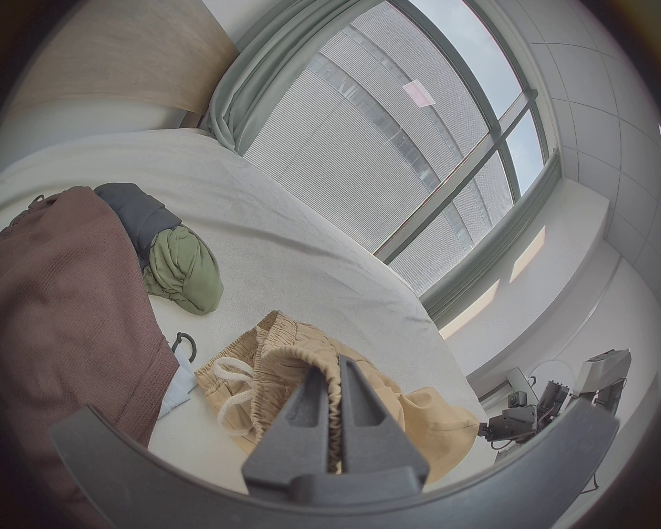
the surface at (x=387, y=304) camera distance: 72.6 centimetres.
measured distance the surface at (x=181, y=382) to the surface at (x=424, y=212): 160.0 centimetres.
camera-to-surface at (x=181, y=382) distance: 12.5 centimetres.
depth diff the surface at (x=424, y=212) - the surface at (x=285, y=177): 23.9 centimetres.
